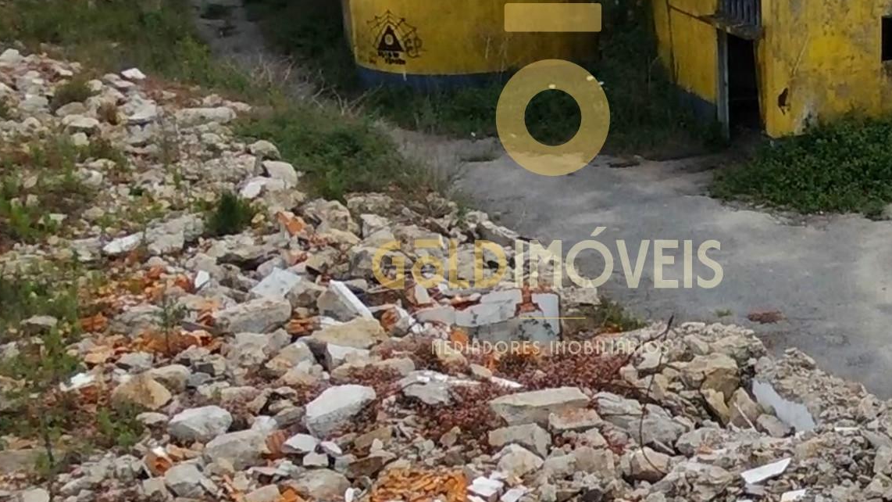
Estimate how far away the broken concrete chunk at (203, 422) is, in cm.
644.1
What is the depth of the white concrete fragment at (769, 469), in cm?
600.8
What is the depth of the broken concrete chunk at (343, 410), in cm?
663.7
